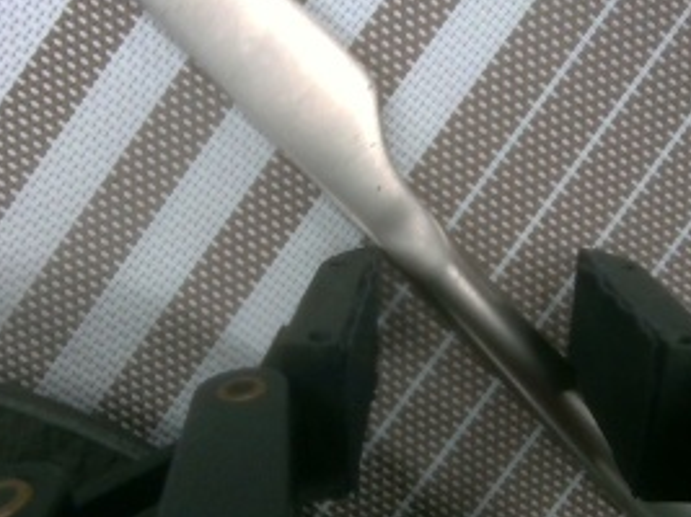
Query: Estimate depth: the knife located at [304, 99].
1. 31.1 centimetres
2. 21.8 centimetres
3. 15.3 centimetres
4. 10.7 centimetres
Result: 4. 10.7 centimetres
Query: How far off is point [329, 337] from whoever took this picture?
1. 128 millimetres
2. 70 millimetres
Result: 2. 70 millimetres
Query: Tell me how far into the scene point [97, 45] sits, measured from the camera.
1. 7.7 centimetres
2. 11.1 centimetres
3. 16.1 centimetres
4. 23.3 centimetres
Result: 2. 11.1 centimetres
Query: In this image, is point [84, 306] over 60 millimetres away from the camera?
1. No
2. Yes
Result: 2. Yes
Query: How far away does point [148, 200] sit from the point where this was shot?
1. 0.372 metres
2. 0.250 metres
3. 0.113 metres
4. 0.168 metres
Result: 3. 0.113 metres
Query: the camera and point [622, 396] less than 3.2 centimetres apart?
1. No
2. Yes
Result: 1. No
